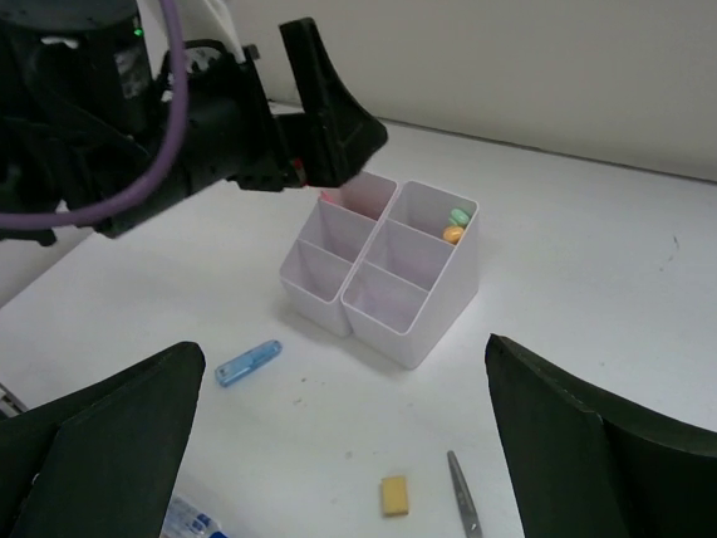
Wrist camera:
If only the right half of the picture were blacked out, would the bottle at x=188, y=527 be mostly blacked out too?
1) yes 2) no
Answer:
2
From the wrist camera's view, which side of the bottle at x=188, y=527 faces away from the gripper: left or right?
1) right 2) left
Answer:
2
